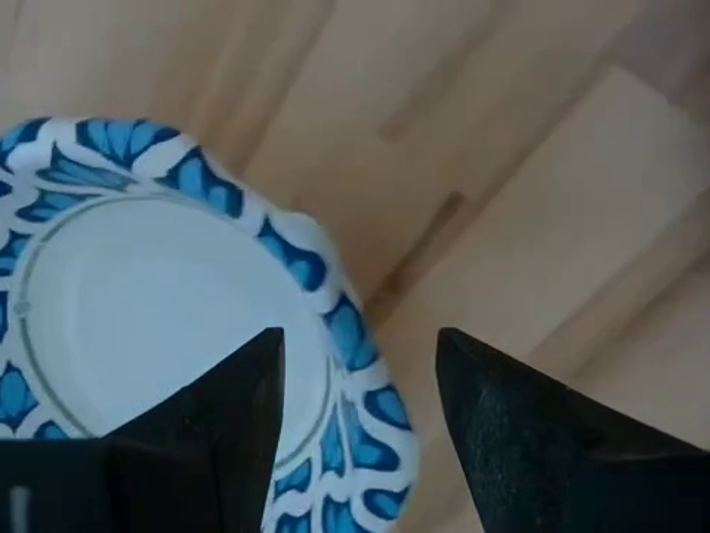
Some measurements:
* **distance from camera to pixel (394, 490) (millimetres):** 139
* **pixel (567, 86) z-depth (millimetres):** 134
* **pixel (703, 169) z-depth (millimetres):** 135
